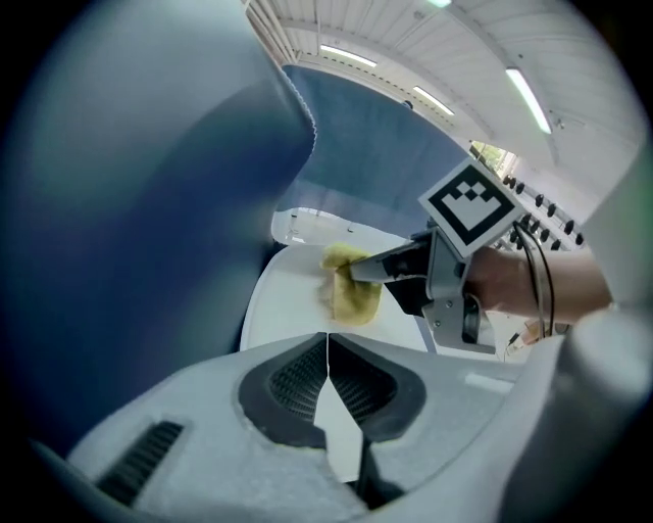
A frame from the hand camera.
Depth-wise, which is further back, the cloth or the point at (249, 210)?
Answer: the cloth
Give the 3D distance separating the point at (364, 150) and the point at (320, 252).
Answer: 25.4 centimetres
